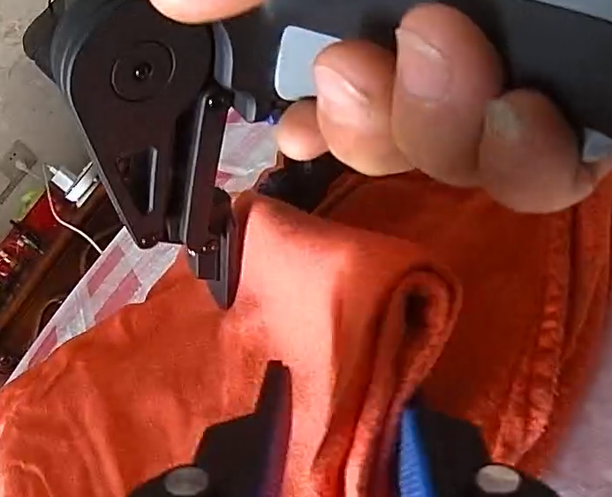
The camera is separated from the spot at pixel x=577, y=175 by 8 cm.
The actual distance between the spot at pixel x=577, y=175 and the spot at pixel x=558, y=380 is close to 7 cm.
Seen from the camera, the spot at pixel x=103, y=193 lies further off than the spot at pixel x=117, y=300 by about 72 cm.
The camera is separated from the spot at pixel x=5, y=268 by 125 cm.
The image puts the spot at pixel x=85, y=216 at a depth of 112 cm.
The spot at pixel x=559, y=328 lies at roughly 13 cm from the camera.
